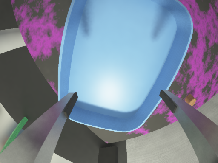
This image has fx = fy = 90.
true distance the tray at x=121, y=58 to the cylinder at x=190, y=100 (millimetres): 200
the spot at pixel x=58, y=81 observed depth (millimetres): 128
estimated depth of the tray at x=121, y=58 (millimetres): 148
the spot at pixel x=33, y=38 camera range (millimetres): 133
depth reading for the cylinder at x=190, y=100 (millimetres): 164
